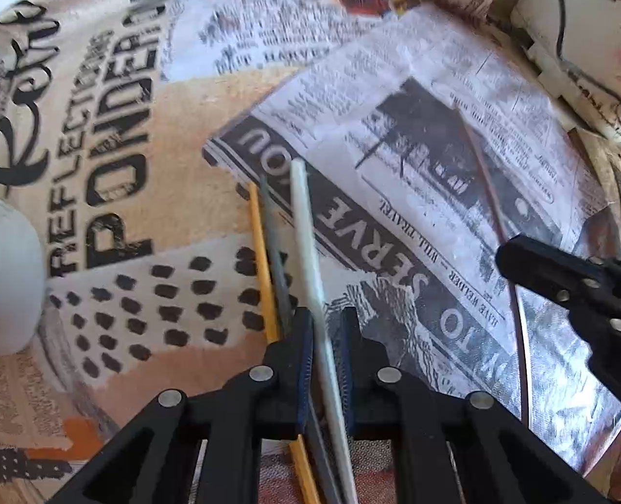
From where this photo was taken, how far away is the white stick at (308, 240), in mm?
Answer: I'd say 138 mm.
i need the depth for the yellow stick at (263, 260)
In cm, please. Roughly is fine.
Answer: Roughly 13 cm.
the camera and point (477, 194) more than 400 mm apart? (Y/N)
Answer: N
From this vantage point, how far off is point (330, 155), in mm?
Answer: 153 mm, roughly.
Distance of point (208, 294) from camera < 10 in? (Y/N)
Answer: Y
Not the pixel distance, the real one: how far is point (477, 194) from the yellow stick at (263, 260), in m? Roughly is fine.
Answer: That's roughly 0.13 m.
